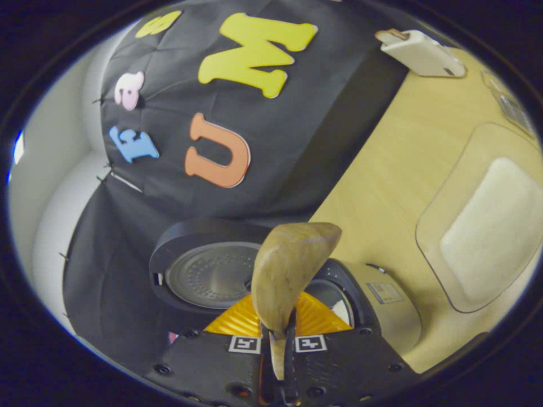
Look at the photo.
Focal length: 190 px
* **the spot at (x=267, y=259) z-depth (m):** 0.075
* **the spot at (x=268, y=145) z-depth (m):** 0.630
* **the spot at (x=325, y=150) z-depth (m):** 0.620
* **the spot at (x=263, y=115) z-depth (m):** 0.552
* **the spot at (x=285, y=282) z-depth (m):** 0.078
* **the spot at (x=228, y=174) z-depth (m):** 0.731
